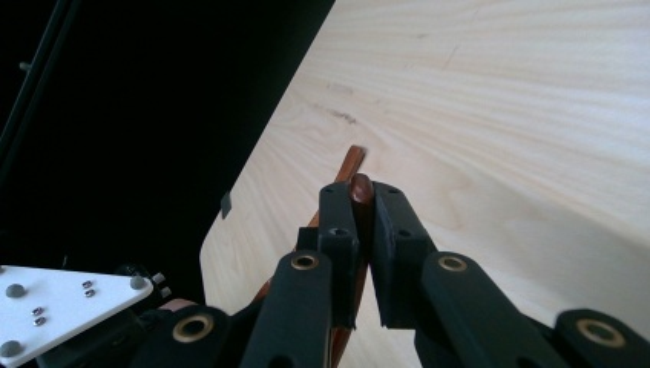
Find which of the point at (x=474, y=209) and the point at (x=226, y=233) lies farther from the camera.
the point at (x=226, y=233)
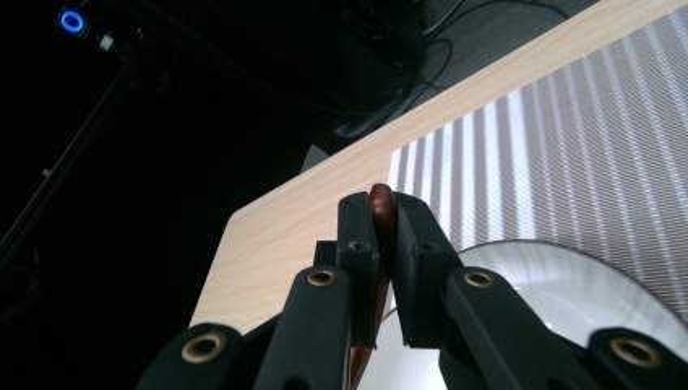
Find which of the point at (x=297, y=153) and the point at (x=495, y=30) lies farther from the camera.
the point at (x=297, y=153)
